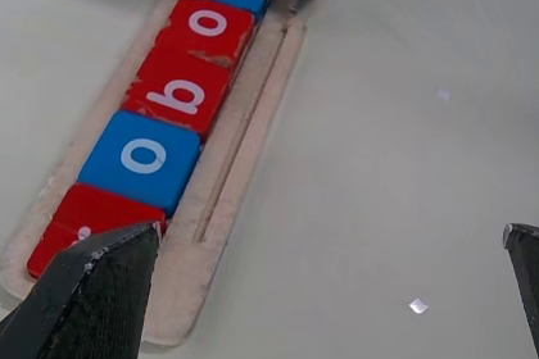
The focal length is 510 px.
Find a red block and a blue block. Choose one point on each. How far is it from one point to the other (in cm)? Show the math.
Red block: at (208, 30), depth ≈ 19.5 cm
Blue block: at (143, 157), depth ≈ 16.5 cm
Gap in the image plane ≈ 5.5 cm
Depth gap = 19.5 − 16.5 = 3.0 cm
Straight-line distance = √(gap in the image plane² + depth gap²) = √(5.5² + 3.0²) = 6.3 cm
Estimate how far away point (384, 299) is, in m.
0.157
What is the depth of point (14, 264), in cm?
14.6
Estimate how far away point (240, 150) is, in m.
0.173
